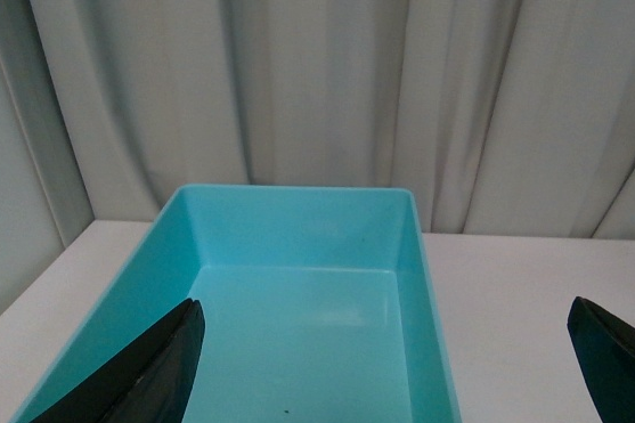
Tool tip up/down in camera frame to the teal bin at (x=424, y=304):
down
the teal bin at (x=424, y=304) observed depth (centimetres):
33.3
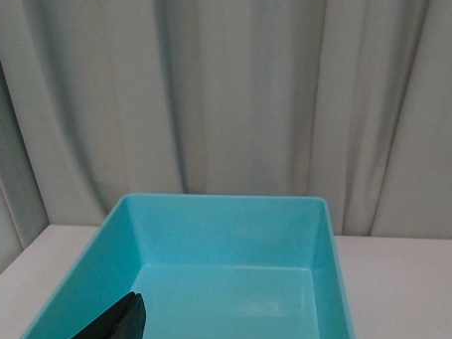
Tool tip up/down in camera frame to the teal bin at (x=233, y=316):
down
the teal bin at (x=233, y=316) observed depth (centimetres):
44.0
